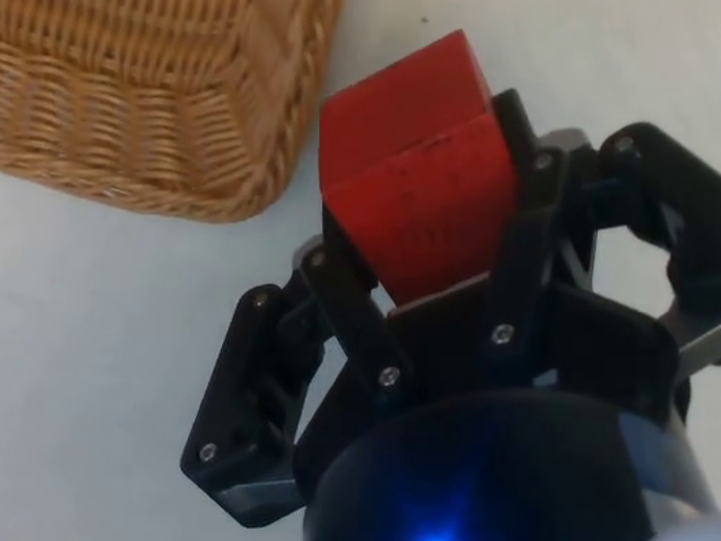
Point x=710, y=393 — depth? Use mm. Roughly is fine. Answer in a sentence.
Answer:
Point x=710, y=393 is at a depth of 471 mm.
Which object has the greater depth, point x=140, y=351 or point x=232, y=71? Answer in a sentence.
Answer:
Comparing how far point x=140, y=351 and point x=232, y=71 are from the camera, the farther is point x=140, y=351.
Need depth of point x=7, y=32 from the camera. Use mm. Roughly is fine. Answer in a sentence.
Answer:
The range from the camera to point x=7, y=32 is 347 mm.
Tell me the depth offset from point x=289, y=54 to point x=137, y=218. Use mm. Roughly is fine. Answer in a sentence.
Answer:
Along the optical axis, point x=137, y=218 is offset behind point x=289, y=54 by 120 mm.
Checking: how far is point x=136, y=496 from my camera right now? Use mm. Roughly is fine. Answer in a sentence.
Answer:
The estimated depth of point x=136, y=496 from the camera is 557 mm.
What is the direct line distance between point x=710, y=393 and point x=136, y=496? Use mm. Roughly is fine. Answer in a sentence.
Answer:
distance from point x=710, y=393 to point x=136, y=496 is roughly 365 mm
